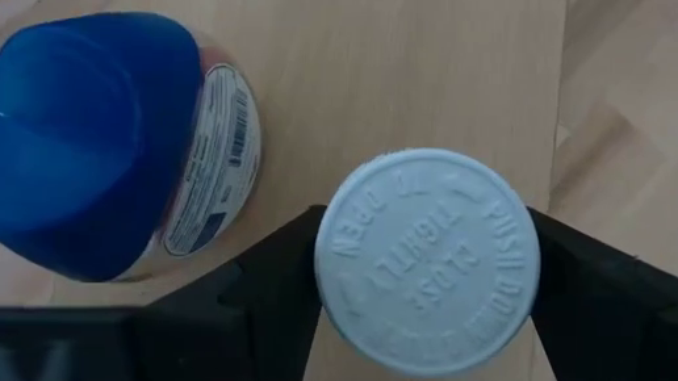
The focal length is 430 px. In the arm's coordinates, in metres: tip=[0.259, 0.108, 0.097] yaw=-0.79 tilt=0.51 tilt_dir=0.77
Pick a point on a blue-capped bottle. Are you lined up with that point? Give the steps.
Blue-capped bottle: at (76, 146)
Going straight down, the gripper lands at: (426, 229)
Gap right in the picture ~ -0.074 m
Gap up in the picture ~ 0.017 m
Picture right, in the arm's axes = (cos(yaw), sin(yaw)) = (cos(-0.79), sin(-0.79)) = (0.704, -0.710)
Picture up, in the arm's axes = (-sin(yaw), cos(yaw)) = (0.710, 0.704)
Move = gap right * picture right + gap up * picture up = -0.074 * (0.704, -0.710) + 0.017 * (0.710, 0.704) = (-0.040, 0.065) m
Goal = tip + move = (0.259, 0.108) + (-0.040, 0.065) = (0.219, 0.173) m
Distance to move = sqrt((-0.040)**2 + 0.065**2) = 0.076 m
Lined up (within 0.02 m)? 0.076 >= 0.02, so no
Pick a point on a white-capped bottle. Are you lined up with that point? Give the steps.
White-capped bottle: at (426, 260)
Going straight down, the gripper lands at: (426, 229)
Gap right in the picture ~ -0.003 m
Gap up in the picture ~ -0.006 m
Picture right, in the arm's axes = (cos(yaw), sin(yaw)) = (cos(-0.79), sin(-0.79)) = (0.704, -0.710)
Picture up, in the arm's axes = (-sin(yaw), cos(yaw)) = (0.710, 0.704)
Move = gap right * picture right + gap up * picture up = -0.003 * (0.704, -0.710) + (-0.006) * (0.710, 0.704) = (-0.006, -0.002) m
Goal = tip + move = (0.259, 0.108) + (-0.006, -0.002) = (0.253, 0.106) m
Distance to move = sqrt((-0.006)**2 + (-0.002)**2) = 0.006 m
Lined up (within 0.02 m)? 0.006 < 0.02, so yes
